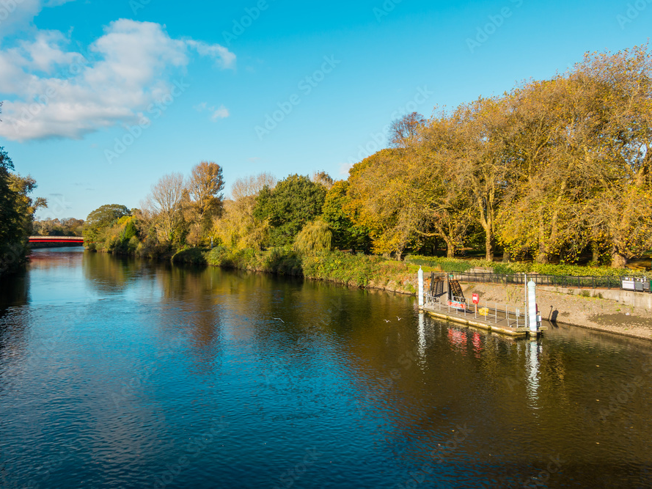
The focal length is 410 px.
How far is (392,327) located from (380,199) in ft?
72.1

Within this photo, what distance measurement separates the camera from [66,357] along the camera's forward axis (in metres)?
22.4

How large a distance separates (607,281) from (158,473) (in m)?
28.8

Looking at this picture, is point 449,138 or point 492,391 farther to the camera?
point 449,138

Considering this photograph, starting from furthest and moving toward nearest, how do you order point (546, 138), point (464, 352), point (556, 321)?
point (546, 138) → point (556, 321) → point (464, 352)

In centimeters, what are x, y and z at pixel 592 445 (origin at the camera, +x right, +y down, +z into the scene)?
(874, 658, 1304)

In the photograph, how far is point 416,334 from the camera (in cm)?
2711

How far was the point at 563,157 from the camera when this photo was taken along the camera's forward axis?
3264cm

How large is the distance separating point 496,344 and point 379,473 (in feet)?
51.4

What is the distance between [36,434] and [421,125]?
4423 cm

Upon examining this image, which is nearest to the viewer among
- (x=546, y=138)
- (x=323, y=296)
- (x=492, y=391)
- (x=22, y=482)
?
(x=22, y=482)

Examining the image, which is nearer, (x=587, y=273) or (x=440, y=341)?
(x=440, y=341)

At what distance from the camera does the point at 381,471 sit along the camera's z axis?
12091 mm

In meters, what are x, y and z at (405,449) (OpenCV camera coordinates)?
(2.61, 6.68, 13.17)

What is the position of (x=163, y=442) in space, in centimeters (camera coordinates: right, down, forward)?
(-538, 659, 1374)

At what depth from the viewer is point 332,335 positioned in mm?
27406

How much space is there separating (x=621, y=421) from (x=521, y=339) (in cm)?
1126

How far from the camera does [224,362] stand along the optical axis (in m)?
22.0

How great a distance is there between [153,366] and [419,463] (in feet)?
48.2

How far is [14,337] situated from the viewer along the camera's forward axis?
85.7ft

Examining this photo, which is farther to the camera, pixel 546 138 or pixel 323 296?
pixel 323 296

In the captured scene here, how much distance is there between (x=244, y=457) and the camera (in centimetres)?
1287

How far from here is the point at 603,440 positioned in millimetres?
13286
